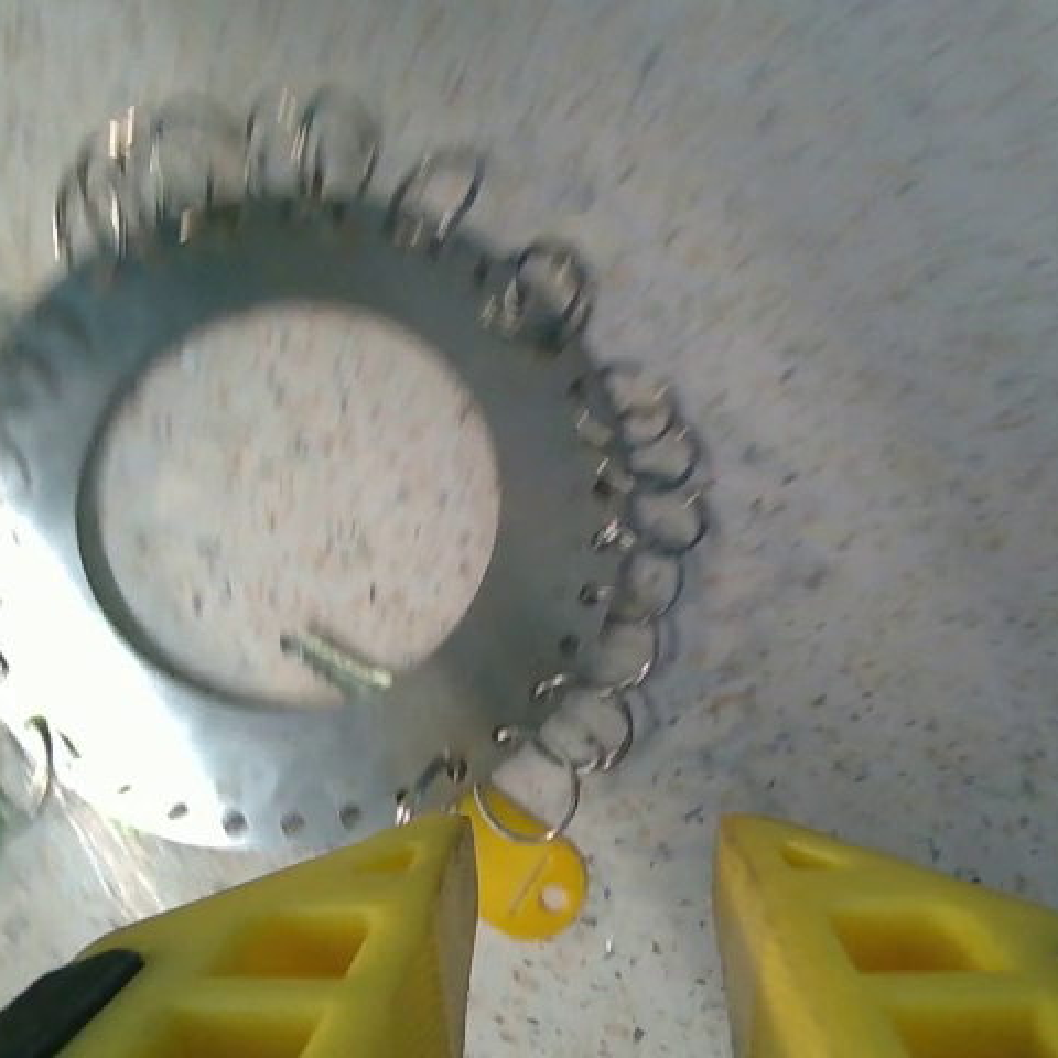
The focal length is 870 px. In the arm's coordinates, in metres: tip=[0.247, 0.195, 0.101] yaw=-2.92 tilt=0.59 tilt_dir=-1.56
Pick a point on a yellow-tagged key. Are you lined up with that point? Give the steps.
Yellow-tagged key: pixel (532, 887)
Spot straight below the gripper: (536, 750)
Offset right in the image ≈ 0.000 m
Offset up in the image ≈ -0.028 m
Image right, in the arm's axes = (cos(yaw), sin(yaw)) = (cos(-2.92), sin(-2.92)) = (-0.976, -0.220)
Image up, in the arm's axes = (-sin(yaw), cos(yaw)) = (0.220, -0.976)
Move = offset right × image right + offset up × image up = 0.000 × (-0.976, -0.220) + (-0.028) × (0.220, -0.976) = (-0.006, 0.027) m
Target = tip + move = (0.247, 0.195) + (-0.006, 0.027) = (0.241, 0.222) m
Length of the move = √((-0.006)² + 0.027²) = 0.028 m
Lined up (within 0.02 m)? 0.028 ≥ 0.02, so no
